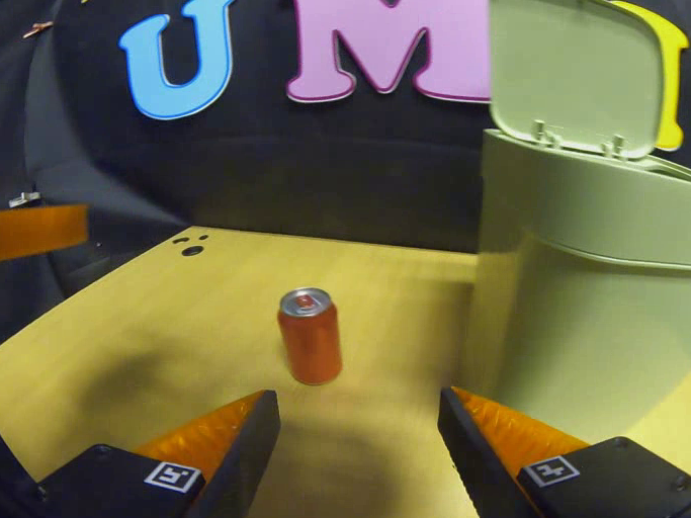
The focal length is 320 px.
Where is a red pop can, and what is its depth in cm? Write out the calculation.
Location: (311, 336)
Edges: (282, 340), (339, 334)
Size in pixels = sqrt((339 - 282)^2 + (340 - 334)^2) = 57 px
Actual size ≈ 6.1 cm
Distance from the camera = focal length * actual size / size in pixels = 320 * 6.1 / 57 = 34.2 cm
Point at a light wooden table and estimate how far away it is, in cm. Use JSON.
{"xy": [161, 320], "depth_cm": 47.3}
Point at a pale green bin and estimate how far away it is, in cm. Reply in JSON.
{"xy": [616, 309], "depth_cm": 12.3}
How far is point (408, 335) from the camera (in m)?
0.440
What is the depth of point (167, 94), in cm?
48.8
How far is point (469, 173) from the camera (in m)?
0.505
